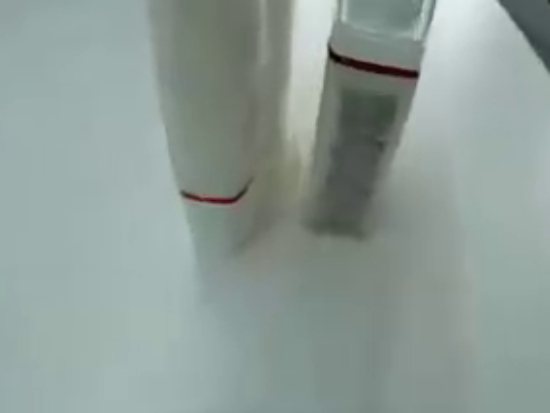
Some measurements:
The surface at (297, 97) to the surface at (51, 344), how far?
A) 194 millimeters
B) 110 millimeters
A) 194 millimeters
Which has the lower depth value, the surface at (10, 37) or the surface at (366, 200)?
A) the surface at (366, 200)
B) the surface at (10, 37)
A) the surface at (366, 200)
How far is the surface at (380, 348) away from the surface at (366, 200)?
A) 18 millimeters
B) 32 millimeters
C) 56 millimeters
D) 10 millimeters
C) 56 millimeters
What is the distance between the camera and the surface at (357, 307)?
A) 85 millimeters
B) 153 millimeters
B) 153 millimeters
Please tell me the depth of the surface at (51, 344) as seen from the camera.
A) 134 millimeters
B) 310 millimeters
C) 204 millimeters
A) 134 millimeters
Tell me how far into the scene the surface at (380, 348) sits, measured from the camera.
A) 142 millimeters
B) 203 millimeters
A) 142 millimeters
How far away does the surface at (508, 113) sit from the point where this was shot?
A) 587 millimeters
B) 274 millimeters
B) 274 millimeters
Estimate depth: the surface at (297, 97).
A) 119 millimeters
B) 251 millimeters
B) 251 millimeters
